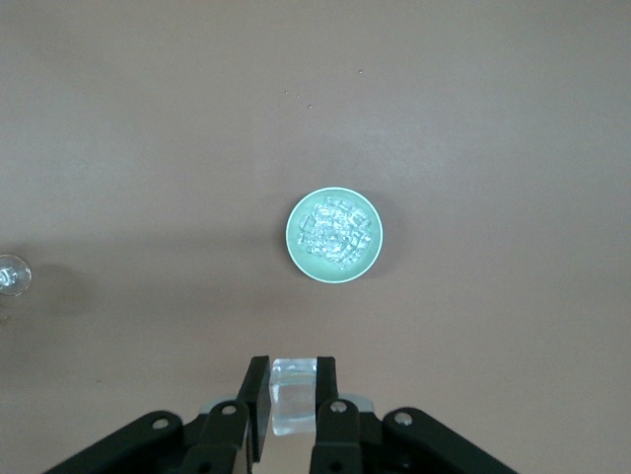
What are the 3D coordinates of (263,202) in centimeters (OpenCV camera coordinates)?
(-8.2, -5.4, 58.1)

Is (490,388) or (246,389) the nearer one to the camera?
(246,389)

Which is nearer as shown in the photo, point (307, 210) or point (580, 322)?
point (307, 210)

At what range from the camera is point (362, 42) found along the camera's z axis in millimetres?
544

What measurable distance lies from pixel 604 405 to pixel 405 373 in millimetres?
325

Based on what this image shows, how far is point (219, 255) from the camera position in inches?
23.38

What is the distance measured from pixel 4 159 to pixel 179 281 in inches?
12.89

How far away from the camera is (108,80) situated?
56.3 centimetres

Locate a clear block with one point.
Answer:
(293, 392)

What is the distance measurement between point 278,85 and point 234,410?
20.53 inches

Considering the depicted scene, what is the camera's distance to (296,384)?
14.8 cm

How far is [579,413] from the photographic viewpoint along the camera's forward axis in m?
0.612

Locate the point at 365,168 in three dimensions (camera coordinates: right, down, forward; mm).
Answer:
(71, -104, 569)

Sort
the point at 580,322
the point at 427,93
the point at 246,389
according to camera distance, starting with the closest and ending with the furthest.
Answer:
the point at 246,389, the point at 427,93, the point at 580,322

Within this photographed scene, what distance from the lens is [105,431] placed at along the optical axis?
64.3 centimetres

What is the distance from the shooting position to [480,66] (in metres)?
0.543

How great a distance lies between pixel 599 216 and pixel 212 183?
586mm

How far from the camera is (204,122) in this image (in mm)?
567
